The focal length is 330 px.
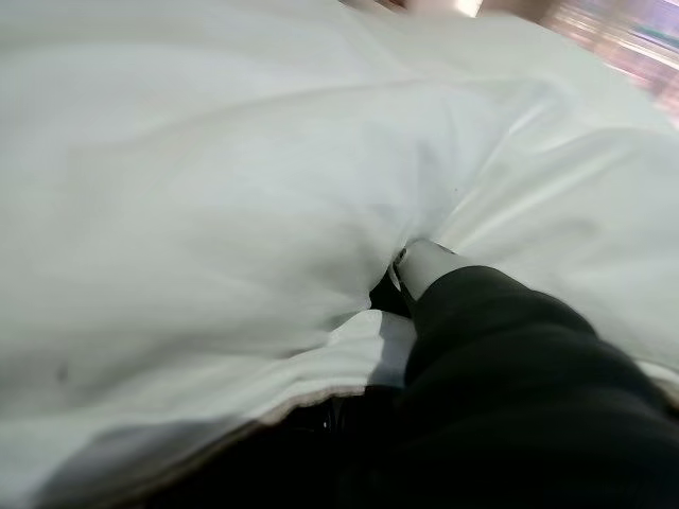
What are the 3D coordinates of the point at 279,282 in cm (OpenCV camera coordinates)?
(-1.5, 0.7, 8.3)

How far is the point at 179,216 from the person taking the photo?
79mm

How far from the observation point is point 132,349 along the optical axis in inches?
2.76

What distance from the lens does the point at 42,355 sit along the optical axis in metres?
0.07

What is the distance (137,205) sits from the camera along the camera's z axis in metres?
0.08

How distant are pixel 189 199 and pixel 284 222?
0.078 ft

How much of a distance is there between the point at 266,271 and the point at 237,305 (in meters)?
0.01

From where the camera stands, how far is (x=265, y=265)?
8.2 cm

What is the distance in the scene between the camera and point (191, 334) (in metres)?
0.07

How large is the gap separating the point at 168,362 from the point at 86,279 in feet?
0.08

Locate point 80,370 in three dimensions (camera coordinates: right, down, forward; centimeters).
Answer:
(-5.3, 2.4, 6.8)

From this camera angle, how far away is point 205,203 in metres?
0.08

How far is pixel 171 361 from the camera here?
7.3 cm

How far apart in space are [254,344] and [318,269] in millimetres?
25

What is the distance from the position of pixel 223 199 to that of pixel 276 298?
1.11 inches

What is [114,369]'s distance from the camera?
69 millimetres

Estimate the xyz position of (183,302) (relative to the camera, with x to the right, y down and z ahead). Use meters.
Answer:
(-0.035, 0.010, 0.074)

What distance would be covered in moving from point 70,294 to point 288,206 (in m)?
0.05
